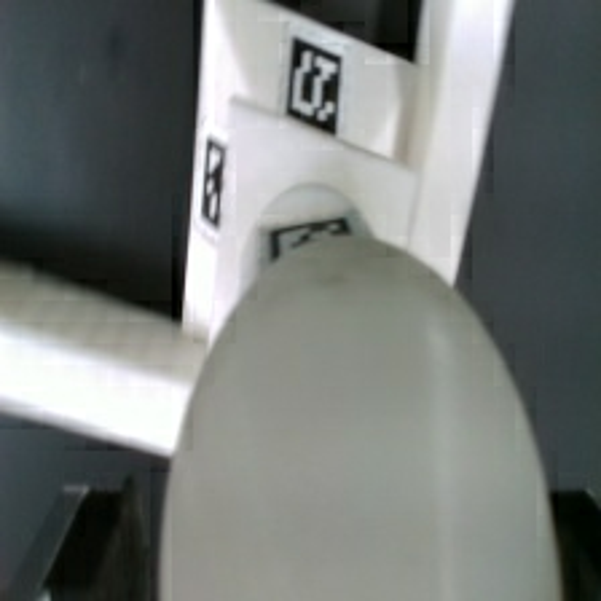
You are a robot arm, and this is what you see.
Operator: Where along the depth axis is point (266,167), counting from the camera? Report lengths in centimetres. Leave out the unit.
Robot: 12.2
Operator: Depth of point (562,224) from the viewer? Report lengths in centimetres. Leave out the unit.
Robot: 20.3
Operator: Is point (199,317) more remote from the camera than point (296,301)?
Robot: yes
Operator: How far would I have to move to get from point (562,224) to point (173,97) in a straight line? Report lengths in centimetres. Leave out the unit.
Robot: 18.2
Operator: Calculate the distance from point (486,277) to point (199,317). Report lengths in centimetres. Leave out the unit.
Robot: 13.6
